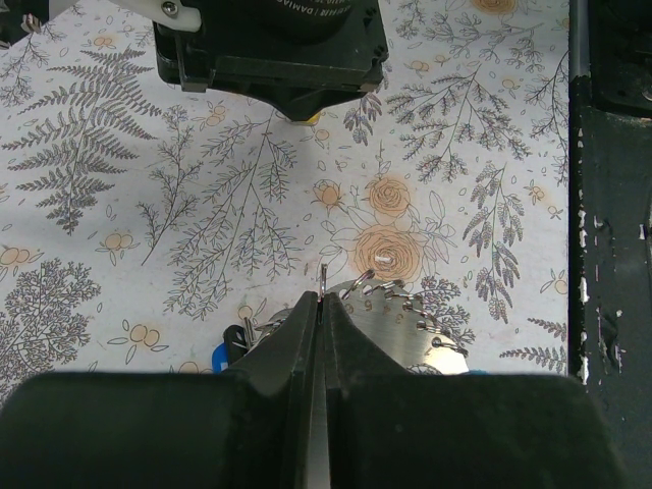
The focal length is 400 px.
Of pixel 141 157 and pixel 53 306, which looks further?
pixel 141 157

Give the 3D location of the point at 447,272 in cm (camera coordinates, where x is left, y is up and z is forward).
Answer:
(-7.0, -1.3, 23.3)

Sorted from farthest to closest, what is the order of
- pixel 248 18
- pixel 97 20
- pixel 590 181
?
pixel 97 20, pixel 590 181, pixel 248 18

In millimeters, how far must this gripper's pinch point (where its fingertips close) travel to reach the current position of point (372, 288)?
23

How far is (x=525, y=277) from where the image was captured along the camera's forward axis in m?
0.232

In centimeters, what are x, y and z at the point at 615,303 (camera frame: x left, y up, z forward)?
(-16.6, -3.1, 22.6)

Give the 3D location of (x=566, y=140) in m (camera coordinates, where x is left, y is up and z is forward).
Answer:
(-0.167, 0.077, 0.274)

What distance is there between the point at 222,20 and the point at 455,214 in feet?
0.557

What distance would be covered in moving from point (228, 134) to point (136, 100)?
0.076 metres

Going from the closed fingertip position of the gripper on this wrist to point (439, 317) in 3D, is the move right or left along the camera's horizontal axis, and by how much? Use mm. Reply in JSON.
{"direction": "right", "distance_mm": 66}

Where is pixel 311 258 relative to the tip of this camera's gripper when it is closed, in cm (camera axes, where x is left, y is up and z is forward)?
(0.6, 1.3, 8.5)

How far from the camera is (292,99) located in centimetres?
22.7

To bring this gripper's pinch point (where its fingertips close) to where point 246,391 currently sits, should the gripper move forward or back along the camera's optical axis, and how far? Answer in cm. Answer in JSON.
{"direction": "back", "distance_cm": 11.1}

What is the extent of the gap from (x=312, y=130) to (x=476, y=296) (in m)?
0.152

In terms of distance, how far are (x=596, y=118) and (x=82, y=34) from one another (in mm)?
394

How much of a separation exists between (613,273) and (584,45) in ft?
0.648

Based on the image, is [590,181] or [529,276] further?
[590,181]

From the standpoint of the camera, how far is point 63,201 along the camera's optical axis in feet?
0.810

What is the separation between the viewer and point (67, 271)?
0.748ft

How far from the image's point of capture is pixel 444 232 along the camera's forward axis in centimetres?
24.3

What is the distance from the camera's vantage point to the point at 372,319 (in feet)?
0.514

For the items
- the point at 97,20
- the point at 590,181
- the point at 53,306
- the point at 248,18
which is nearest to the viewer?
the point at 248,18

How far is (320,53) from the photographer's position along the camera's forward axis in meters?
0.160

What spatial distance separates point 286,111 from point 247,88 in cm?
5.0

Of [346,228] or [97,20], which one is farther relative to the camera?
[97,20]

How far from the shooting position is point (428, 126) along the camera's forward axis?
27.7 centimetres

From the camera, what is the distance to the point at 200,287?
0.226 meters
